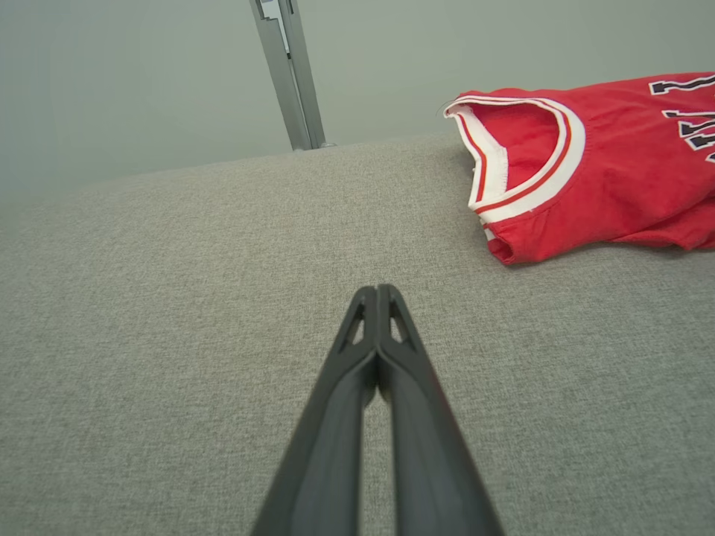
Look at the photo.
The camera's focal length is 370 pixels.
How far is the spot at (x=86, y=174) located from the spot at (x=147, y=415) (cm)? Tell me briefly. ~78.7 cm
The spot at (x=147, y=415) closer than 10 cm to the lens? no
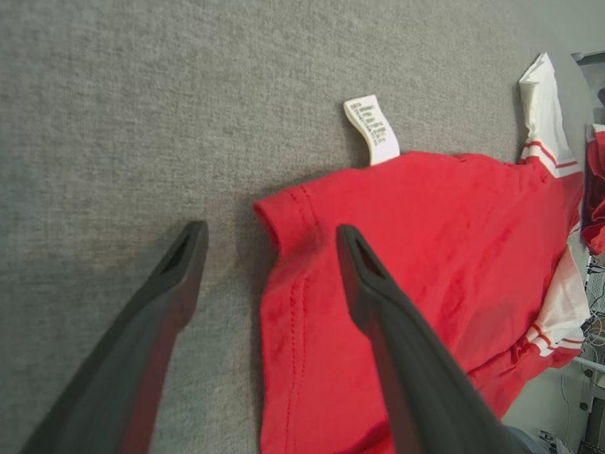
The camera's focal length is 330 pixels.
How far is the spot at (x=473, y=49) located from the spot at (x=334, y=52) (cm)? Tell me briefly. ~13.8 cm
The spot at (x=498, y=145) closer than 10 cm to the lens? no
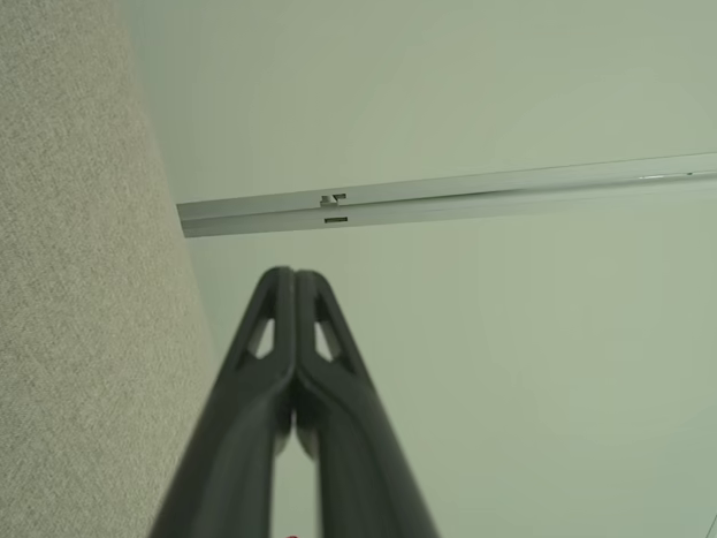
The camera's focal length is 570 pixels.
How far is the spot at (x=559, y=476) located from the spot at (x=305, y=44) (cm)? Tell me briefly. ~92.4 cm
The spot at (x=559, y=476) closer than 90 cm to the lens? no
